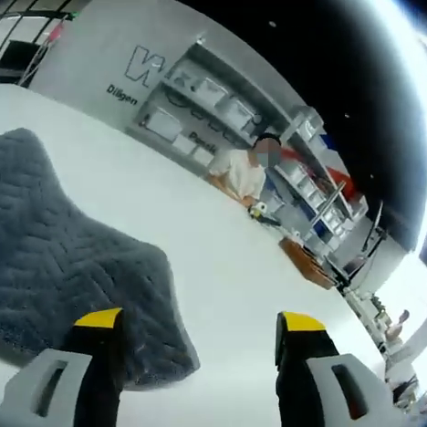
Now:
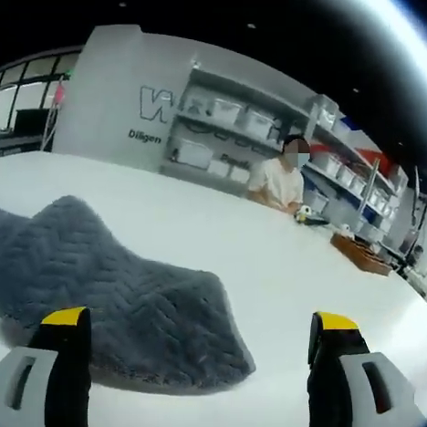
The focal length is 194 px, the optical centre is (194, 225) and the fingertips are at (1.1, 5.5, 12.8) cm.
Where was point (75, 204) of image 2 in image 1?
[27, 140]
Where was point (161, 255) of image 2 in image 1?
[107, 218]
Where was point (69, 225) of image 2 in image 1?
[15, 163]
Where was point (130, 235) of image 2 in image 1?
[80, 190]
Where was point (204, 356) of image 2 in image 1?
[142, 346]
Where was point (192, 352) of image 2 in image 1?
[129, 340]
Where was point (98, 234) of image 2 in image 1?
[42, 178]
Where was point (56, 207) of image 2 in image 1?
[7, 139]
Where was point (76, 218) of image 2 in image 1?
[23, 156]
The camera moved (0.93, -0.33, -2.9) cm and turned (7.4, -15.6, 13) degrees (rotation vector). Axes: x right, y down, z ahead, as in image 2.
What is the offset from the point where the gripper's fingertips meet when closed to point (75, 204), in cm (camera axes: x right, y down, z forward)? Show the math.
In image 1: (27, 140)
Lens distortion: too large to triangulate
Estimated depth ~ 19.6 cm
Right of the camera ~ -14.1 cm
Down from the camera ~ -2.4 cm
From the fingertips = (right, down, depth) - fingertips = (-14.1, -2.4, 19.6) - (1.1, 5.5, 12.8) = (-15.2, -7.9, 6.8) cm
If I closed now, would that point be between the fingertips? no
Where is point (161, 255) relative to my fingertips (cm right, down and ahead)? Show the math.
In image 1: (107, 218)
Lens distortion: small
Corrected for the turn = (107, 218) rotated by (-7.4, 15.6, -13) degrees = (167, 255)
Parallax in x = 167 - 161 = 6 px, too small to triangulate
Estimated depth ~ 29.7 cm
Right of the camera ~ -5.3 cm
Down from the camera ~ 4.8 cm
From the fingertips = (right, down, depth) - fingertips = (-5.3, 4.8, 29.7) - (1.1, 5.5, 12.8) = (-6.4, -0.7, 16.9) cm
If I closed now, would that point be between the fingertips? no
